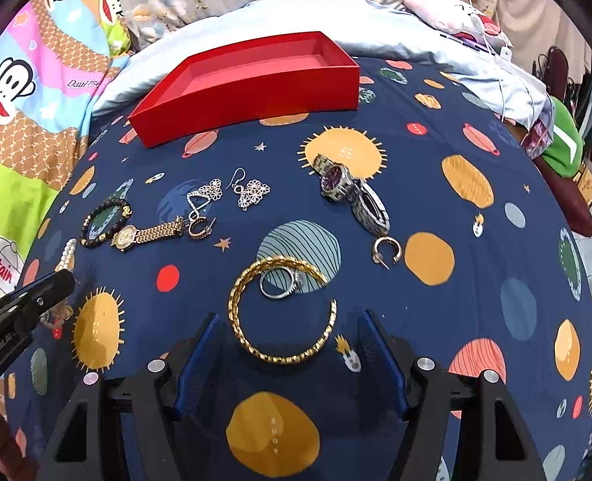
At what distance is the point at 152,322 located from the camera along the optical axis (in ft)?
0.425

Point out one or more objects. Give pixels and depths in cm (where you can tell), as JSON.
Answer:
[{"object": "green bag", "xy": [566, 143]}, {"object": "gold watch", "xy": [147, 232], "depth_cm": 16.5}, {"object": "silver ring", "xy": [280, 284]}, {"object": "grey pillow", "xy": [442, 14]}, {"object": "gold chain bangle", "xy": [282, 309]}, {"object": "gold hoop earring", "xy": [386, 248]}]

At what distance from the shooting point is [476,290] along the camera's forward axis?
0.386 ft

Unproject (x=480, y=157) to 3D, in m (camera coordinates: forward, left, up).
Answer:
(0.177, -0.179, 0.083)

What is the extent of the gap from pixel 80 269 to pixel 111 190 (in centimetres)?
9.5

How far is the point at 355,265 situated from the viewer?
0.136m

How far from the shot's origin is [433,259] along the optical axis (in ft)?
0.433

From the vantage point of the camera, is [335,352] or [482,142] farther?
[482,142]

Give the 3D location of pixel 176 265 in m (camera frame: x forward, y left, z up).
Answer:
(0.149, 0.080, -0.016)

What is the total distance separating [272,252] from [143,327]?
98 mm

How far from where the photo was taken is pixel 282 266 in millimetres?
140

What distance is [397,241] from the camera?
0.141m

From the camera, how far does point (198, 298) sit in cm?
13.5

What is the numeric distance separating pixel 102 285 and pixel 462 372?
253mm

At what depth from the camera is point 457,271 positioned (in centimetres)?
12.5

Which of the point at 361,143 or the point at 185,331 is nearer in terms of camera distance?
the point at 185,331

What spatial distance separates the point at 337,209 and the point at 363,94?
0.181m

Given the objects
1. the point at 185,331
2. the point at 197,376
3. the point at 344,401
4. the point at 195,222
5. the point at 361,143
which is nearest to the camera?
the point at 197,376
